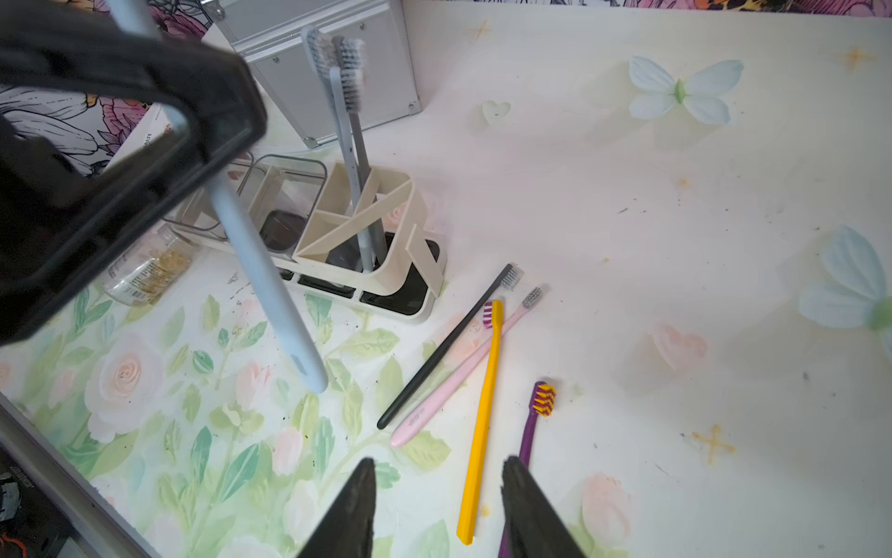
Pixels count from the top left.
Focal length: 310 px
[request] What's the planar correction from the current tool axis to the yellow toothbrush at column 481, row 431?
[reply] Shift 1.3 inches to the right and 4.8 inches down.
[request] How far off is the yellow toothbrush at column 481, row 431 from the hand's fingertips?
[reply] The yellow toothbrush at column 481, row 431 is 6.8 inches away.
